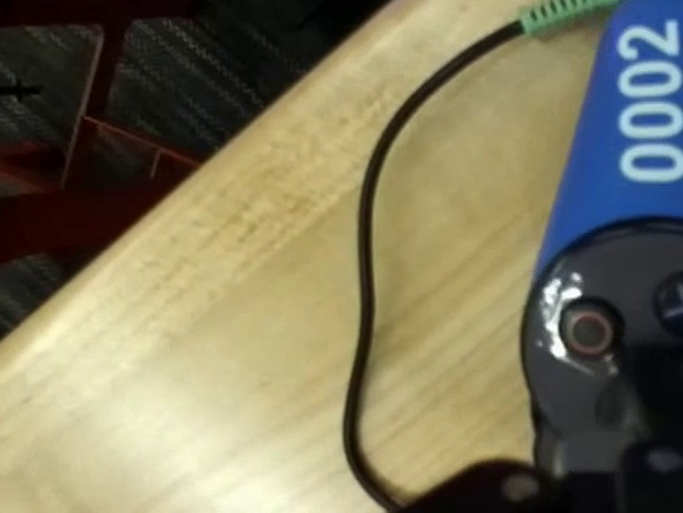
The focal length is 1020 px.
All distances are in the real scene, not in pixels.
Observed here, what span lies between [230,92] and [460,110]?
1.053m

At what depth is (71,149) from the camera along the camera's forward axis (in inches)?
45.75

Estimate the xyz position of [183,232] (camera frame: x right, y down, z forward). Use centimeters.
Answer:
(-3.5, -0.5, 23.8)

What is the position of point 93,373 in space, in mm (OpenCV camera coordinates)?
(-58, 28, 251)

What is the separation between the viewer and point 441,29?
212 mm

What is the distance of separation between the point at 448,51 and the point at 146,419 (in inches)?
4.41

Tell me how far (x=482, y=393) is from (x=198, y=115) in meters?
1.074

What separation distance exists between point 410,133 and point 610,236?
7.5 centimetres

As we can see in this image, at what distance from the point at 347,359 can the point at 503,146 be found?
60 millimetres

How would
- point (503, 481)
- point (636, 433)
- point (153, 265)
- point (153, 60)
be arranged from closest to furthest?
1. point (503, 481)
2. point (636, 433)
3. point (153, 265)
4. point (153, 60)

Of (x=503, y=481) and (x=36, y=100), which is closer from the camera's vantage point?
(x=503, y=481)

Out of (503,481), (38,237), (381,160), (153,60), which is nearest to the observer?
(503,481)

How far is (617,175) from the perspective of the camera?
15.9 centimetres

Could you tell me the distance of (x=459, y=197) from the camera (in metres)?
0.218

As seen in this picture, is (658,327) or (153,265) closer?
(658,327)

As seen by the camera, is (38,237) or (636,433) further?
(38,237)

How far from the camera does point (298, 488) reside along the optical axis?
24.0cm

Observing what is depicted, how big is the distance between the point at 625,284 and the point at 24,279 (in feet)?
4.125

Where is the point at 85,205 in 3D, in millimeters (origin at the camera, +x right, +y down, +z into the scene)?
(-186, -36, 789)

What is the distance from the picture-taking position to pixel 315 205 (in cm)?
22.7

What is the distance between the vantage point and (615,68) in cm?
17.6

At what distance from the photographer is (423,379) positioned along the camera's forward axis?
0.743 ft

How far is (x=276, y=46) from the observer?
1218 mm
